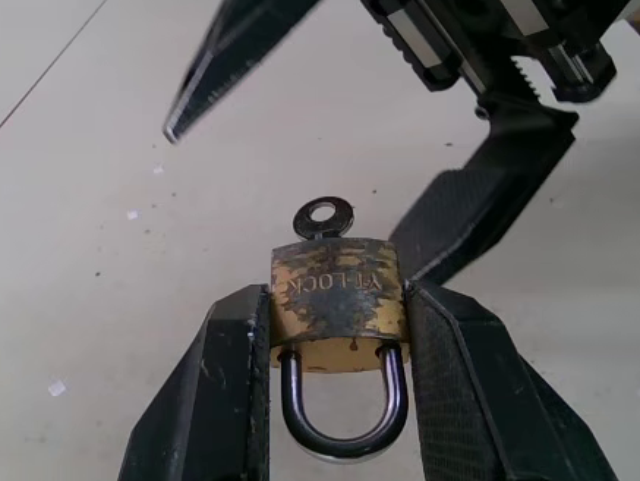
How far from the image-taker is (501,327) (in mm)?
76

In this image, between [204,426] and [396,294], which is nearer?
[204,426]

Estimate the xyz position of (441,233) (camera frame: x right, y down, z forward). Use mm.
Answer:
(26, -1, 125)

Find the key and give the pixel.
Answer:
[322,214]

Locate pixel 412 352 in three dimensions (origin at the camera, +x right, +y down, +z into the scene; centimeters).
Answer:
(1.5, 1.8, 9.5)

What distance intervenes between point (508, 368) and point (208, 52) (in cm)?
7.9

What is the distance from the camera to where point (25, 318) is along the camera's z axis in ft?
0.690

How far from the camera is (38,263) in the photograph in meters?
0.233

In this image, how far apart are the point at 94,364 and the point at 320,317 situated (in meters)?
0.132

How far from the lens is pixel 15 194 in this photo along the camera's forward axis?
269 millimetres

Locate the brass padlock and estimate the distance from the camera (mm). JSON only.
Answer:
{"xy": [337, 310], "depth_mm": 92}

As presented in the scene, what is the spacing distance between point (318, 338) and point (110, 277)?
15.9cm

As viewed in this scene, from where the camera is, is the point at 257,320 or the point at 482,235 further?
the point at 482,235

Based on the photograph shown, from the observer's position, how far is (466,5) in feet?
0.422

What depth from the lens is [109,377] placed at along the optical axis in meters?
0.190

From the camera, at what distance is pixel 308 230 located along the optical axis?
0.337 ft

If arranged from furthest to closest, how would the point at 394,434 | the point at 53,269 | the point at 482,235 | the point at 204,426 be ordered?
1. the point at 53,269
2. the point at 482,235
3. the point at 394,434
4. the point at 204,426

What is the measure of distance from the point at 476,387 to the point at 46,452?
5.97 inches

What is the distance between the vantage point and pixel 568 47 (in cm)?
12.2
